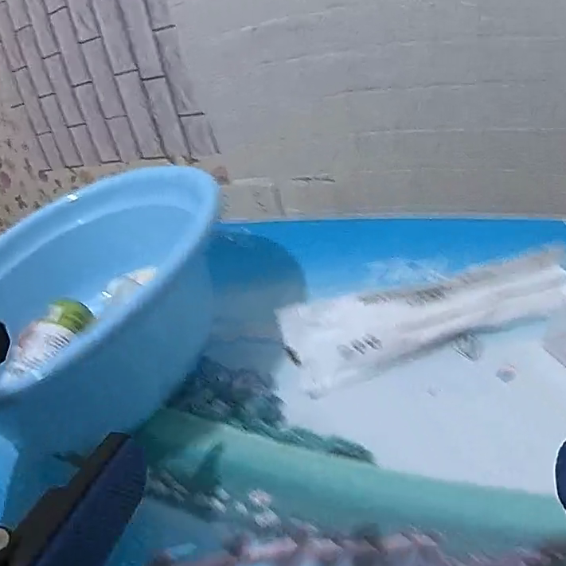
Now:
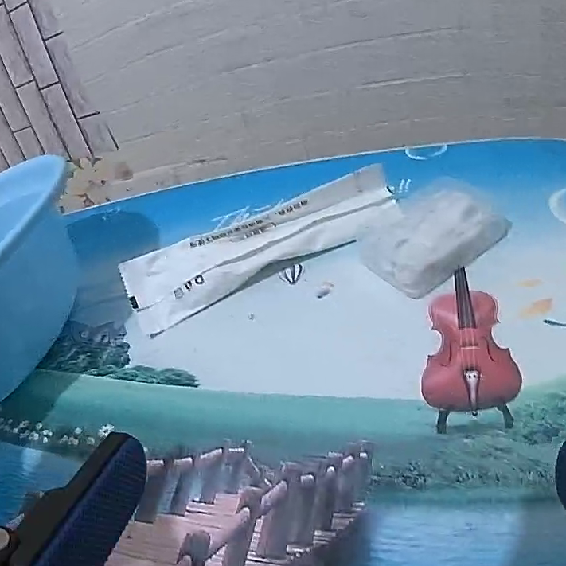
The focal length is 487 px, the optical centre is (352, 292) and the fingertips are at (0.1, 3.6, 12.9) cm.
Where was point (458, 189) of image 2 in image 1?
out of view
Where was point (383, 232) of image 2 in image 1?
out of view
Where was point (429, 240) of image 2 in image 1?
out of view
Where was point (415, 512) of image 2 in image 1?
out of view
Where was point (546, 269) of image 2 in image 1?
out of view
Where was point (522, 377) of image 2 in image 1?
out of view
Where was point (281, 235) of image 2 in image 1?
[460, 305]
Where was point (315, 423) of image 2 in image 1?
[500, 518]
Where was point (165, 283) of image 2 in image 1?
[332, 340]
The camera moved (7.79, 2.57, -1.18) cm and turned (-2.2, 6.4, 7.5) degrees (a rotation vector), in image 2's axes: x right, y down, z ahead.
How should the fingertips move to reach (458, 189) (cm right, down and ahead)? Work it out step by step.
In image 1: out of view, so can't triangulate
Estimated depth ≈ 29.7 cm
Right of the camera ≈ 6.7 cm
Down from the camera ≈ -6.4 cm
Offset = (right, down, depth) − fingertips = (6.7, -6.4, 29.7) − (0.1, 3.6, 12.9) = (6.6, -10.0, 16.8) cm
Would the fingertips close on that exact spot? no
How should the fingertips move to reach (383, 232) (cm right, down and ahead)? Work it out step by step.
In image 1: out of view, so can't triangulate
Estimated depth ≈ 28.3 cm
Right of the camera = (x − centre x) × depth ÷ focal length = (383 − 352) × 28.3 ÷ 487 = 1.8 cm
Down from the camera = (y − centre y) × depth ÷ focal length = (232 − 292) × 28.3 ÷ 487 = -3.5 cm
Offset = (right, down, depth) − fingertips = (1.8, -3.5, 28.3) − (0.1, 3.6, 12.9) = (1.7, -7.1, 15.4) cm
Would the fingertips close on that exact spot? no
